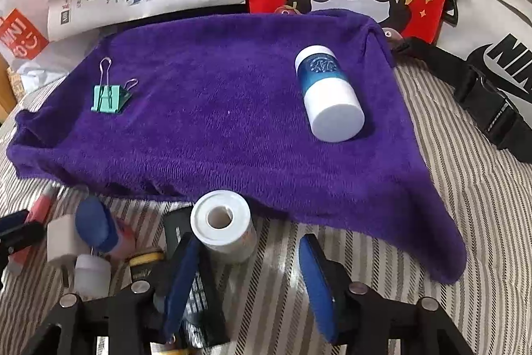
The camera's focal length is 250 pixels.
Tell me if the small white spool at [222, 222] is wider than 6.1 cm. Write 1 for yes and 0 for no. 0
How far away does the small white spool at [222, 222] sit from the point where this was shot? I'd estimate 12.2 cm.
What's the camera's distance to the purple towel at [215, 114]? Roughly 19.1 cm from the viewpoint.
